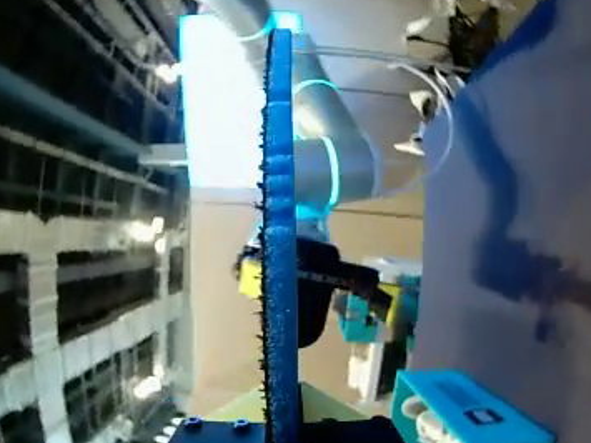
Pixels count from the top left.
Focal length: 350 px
Find the depth of the point at (64, 390). (in feet) Digits only.
Answer: 13.2
what depth is the point at (466, 47) at
(in feet) Digits only.
Answer: 6.1
Please report the distance between the lens and the point at (413, 205). (in feet) Digits only.
Answer: 7.7
Tell me which of the point at (142, 363) and the point at (340, 365) sits nearer to the lens.
Answer: point at (340, 365)
